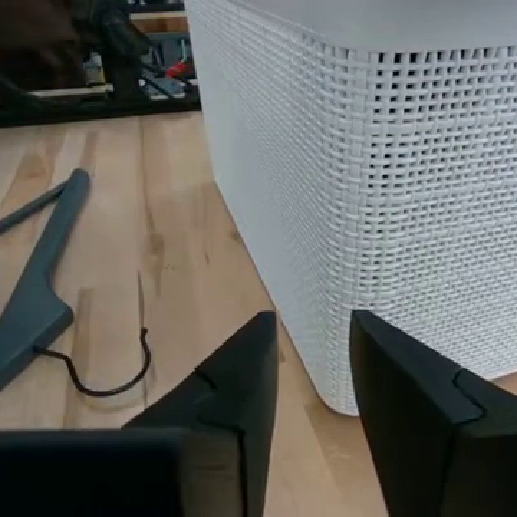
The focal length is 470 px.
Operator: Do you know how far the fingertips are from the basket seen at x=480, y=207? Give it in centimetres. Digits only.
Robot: 11.0
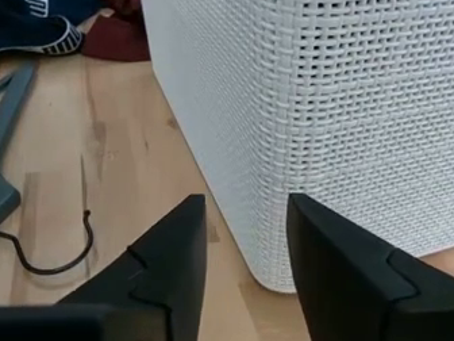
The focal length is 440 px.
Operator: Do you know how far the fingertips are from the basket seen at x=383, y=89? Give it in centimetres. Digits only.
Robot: 10.0
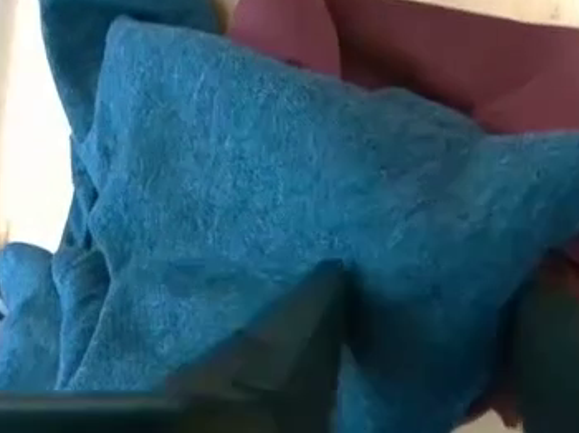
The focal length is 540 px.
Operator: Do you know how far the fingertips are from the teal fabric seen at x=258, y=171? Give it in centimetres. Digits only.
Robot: 4.6
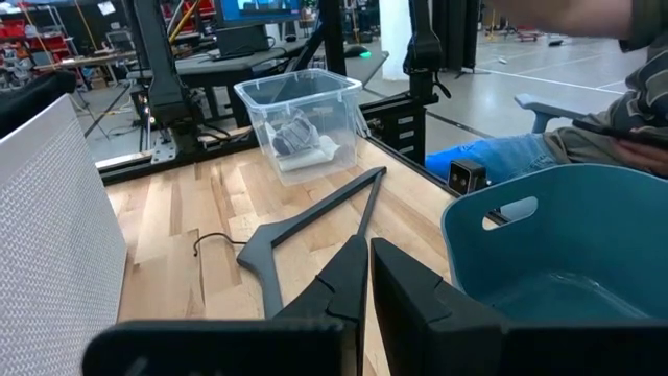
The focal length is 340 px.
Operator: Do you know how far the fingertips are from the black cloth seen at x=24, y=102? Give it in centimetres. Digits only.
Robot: 43.0
